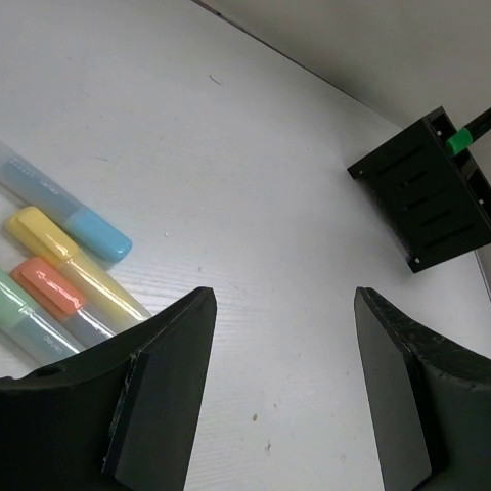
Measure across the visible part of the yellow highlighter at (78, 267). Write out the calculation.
Actual span ~ 1.9 cm
Edge pixels: (68, 279), (88, 258)
Apparent span = sqrt((88 - 68)**2 + (279 - 258)**2) = 29 px
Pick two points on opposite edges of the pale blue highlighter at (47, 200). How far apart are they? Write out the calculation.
Actual span ~ 2.1 cm
Edge pixels: (41, 210), (59, 186)
Apparent span = sqrt((59 - 41)**2 + (210 - 186)**2) = 30 px
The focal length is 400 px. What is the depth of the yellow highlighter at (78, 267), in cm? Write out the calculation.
Depth = focal length * actual span / apparent span = 400 * 1.9 / 29 = 26.2 cm
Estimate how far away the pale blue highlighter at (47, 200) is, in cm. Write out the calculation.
Depth = focal length * actual span / apparent span = 400 * 2.1 / 30 = 28.0 cm
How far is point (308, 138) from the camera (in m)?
0.56
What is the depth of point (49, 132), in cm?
31.2
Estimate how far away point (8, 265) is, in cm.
26.0
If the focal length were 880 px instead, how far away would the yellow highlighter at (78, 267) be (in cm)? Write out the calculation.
Depth = focal length * actual span / apparent span = 880 * 1.9 / 29 = 57.7 cm
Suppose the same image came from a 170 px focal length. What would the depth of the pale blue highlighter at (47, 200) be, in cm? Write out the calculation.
Depth = focal length * actual span / apparent span = 170 * 2.1 / 30 = 11.9 cm
